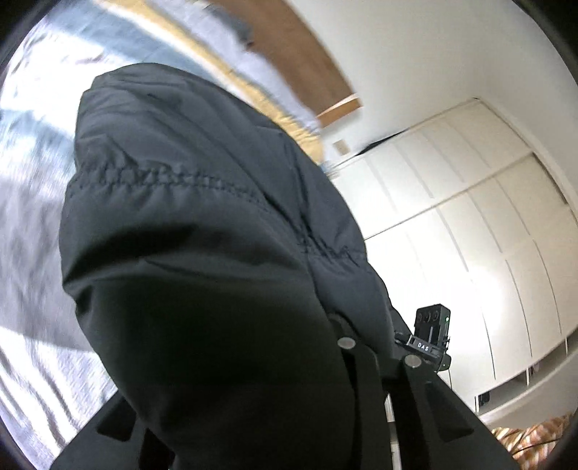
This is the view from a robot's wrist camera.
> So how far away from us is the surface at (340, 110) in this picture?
131.1 centimeters
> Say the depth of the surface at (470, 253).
104.5 centimeters
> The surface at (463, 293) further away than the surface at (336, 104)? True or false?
false
